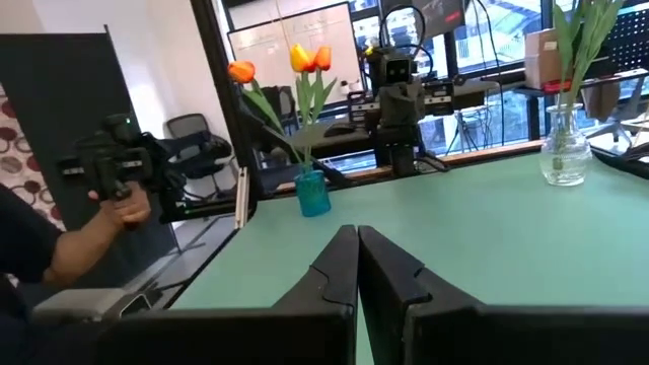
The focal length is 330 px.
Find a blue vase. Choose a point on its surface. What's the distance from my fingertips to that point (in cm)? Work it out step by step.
Where the fingertips would meet: pixel (363, 238), depth ≈ 10.9 cm
Blue vase: pixel (311, 193), depth ≈ 66.4 cm
Forward = object depth - fingertip depth = 66.4 - 10.9 = 55.5 cm
Right of the fingertips ≈ -4.9 cm
Down from the fingertips ≈ 0.2 cm
Distance = sqrt(forward^2 + right^2 + down^2) = sqrt(55.5^2 + (-4.9)^2 + 0.2^2) = 55.7 cm
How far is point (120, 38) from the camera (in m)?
2.816
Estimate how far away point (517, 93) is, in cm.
246.6
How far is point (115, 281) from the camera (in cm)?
218.5
